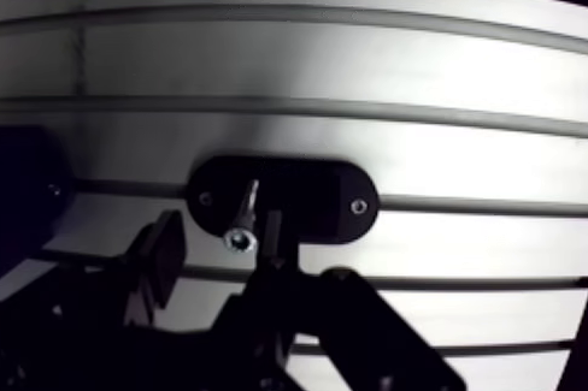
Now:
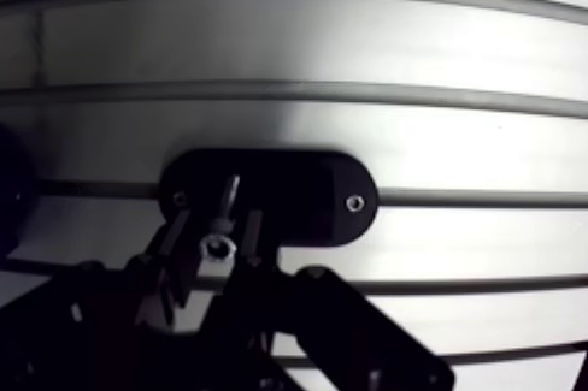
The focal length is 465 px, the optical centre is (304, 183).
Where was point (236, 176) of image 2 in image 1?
[256, 180]
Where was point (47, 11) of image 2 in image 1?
[89, 28]
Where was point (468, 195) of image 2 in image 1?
[460, 202]
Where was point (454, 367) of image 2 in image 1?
[449, 360]
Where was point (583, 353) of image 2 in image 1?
[567, 351]
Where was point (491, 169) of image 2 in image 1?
[480, 179]
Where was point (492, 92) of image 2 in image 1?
[483, 111]
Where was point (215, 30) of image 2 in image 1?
[239, 52]
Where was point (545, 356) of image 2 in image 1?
[531, 353]
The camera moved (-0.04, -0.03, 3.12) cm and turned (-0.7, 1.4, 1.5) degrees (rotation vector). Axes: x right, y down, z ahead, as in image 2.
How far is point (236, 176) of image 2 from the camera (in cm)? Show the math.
Match in image 1: (256, 180)
Lens distortion: small
Without the rotation = (256, 180) rotated by (0.7, -1.4, -1.5) degrees = (244, 176)
Shift in x = 244 - 236 = 8 px, too small to triangulate
Depth: about 20.6 cm
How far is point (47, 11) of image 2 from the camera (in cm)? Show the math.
Match in image 1: (89, 28)
Lens distortion: too large to triangulate
Depth: about 19.7 cm
